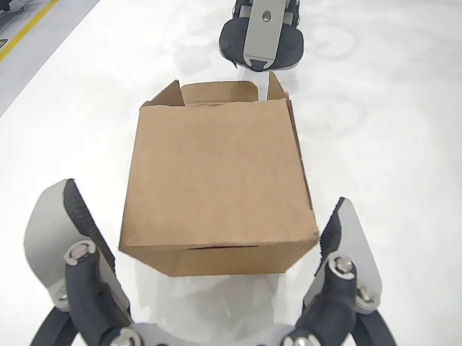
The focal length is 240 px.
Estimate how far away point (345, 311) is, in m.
0.069
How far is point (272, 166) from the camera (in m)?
0.109
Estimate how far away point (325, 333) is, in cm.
6.3
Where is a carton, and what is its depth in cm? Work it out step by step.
Location: (218, 198)
Endpoints: (127, 185), (303, 170)
Size in the image = √((303 − 127)² + (185 − 170)²) = 177 px
True size ≈ 8.1 cm
Distance from the camera = focal length × true size ÷ size in the image = 240 × 8.1 ÷ 177 = 11.0 cm
